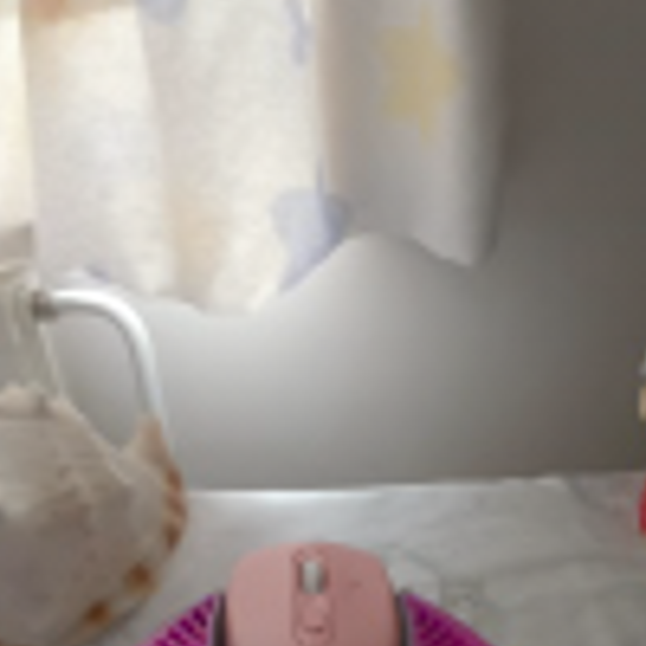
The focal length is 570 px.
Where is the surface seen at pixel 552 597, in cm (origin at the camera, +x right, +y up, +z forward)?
(15.9, -18.3, 33.0)

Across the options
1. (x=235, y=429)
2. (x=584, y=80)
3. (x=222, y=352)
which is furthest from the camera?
(x=235, y=429)

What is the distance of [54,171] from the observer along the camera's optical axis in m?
0.460

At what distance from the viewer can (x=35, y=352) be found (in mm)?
589

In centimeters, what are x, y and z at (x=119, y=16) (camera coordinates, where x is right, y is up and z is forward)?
(-16.8, 26.4, 40.3)

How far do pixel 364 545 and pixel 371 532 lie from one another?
1.3 cm

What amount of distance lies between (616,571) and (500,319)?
0.356 metres

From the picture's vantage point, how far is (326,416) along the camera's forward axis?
720 mm

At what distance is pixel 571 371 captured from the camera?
0.672 metres

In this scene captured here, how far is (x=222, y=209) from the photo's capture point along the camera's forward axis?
43.0 cm

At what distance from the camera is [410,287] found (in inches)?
25.12

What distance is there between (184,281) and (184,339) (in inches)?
7.93

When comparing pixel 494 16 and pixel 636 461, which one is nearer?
pixel 494 16

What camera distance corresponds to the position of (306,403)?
712 mm

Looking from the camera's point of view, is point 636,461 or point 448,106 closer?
point 448,106

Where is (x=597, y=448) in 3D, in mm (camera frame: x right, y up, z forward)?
(391, -170, 721)

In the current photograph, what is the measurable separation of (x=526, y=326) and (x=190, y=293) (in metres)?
0.395

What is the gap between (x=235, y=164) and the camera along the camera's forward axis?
1.360 ft

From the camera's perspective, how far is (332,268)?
24.91 inches

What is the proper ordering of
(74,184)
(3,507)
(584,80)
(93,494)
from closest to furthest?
(3,507) → (93,494) → (74,184) → (584,80)

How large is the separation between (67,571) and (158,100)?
347 mm

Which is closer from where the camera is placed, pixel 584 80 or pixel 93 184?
pixel 93 184

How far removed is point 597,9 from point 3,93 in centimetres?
63.4
